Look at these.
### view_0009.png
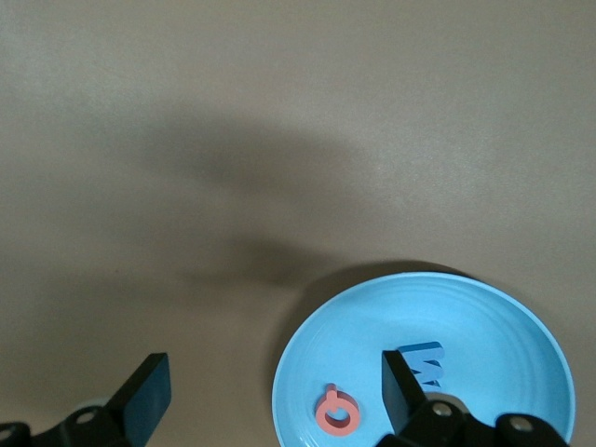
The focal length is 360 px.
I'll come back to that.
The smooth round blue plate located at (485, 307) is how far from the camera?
237 mm.
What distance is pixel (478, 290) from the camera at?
227 mm.
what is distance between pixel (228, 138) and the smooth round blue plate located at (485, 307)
206 mm.
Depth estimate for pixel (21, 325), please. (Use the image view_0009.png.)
285 mm.
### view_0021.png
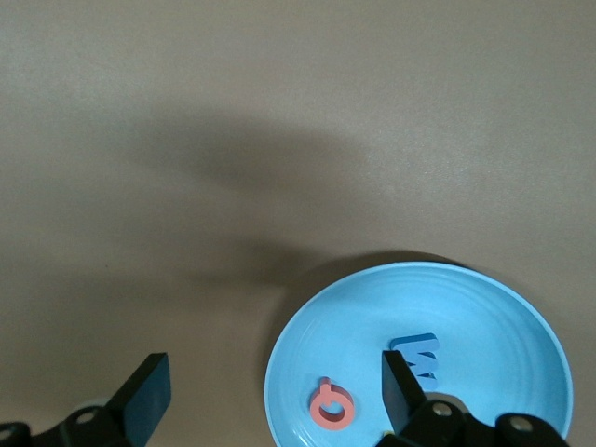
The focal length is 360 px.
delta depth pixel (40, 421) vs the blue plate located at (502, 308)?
69 mm.
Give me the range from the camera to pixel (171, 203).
252 mm.
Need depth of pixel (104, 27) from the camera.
233 mm.
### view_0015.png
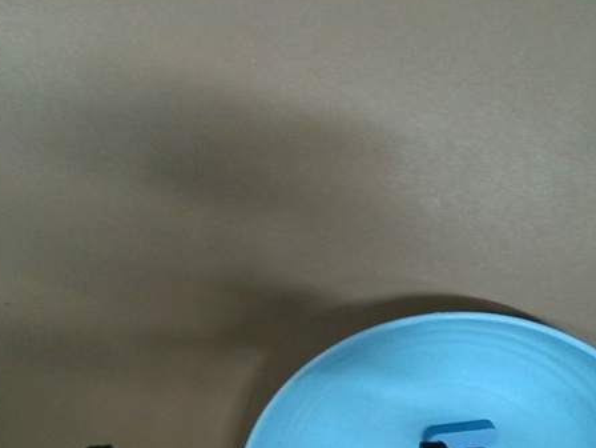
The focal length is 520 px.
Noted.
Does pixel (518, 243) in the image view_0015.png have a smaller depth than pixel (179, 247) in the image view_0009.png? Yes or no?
Yes.
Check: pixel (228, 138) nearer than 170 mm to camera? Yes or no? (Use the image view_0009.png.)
No.
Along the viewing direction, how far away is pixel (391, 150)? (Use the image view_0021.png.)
231 mm.
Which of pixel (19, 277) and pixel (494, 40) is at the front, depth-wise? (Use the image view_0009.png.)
Pixel (494, 40).
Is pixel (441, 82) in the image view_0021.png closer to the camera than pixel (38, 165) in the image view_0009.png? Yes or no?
Yes.
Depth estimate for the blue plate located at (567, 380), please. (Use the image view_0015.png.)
219 mm.
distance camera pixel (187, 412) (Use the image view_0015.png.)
251 mm.
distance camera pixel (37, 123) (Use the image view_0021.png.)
250 mm.
